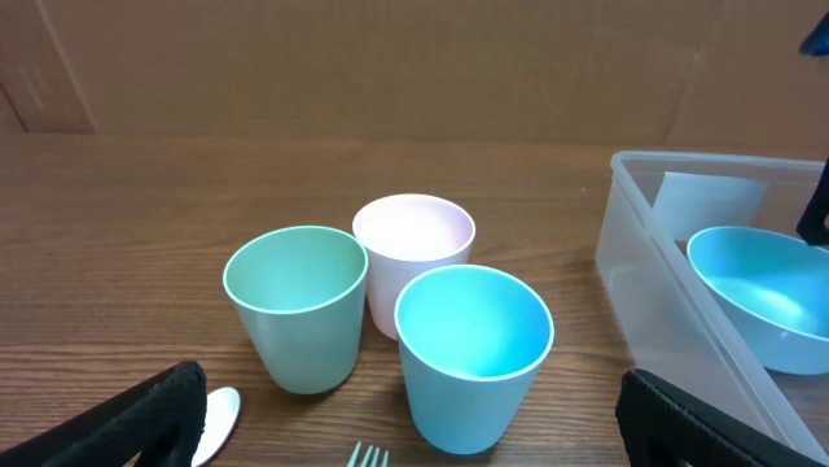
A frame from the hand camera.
I want to know how far the bowl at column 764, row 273 is from the camera. Use mm.
340 millimetres

Find the distance between the container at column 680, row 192 and the camera. Use mm.
335 millimetres

How far must the fingertips go to be at the teal cup at column 294, row 273, in mm?
196 millimetres

How much should the claw move across and up or down to aim at the white spoon, in mm?
left: 114 millimetres / down: 126 millimetres

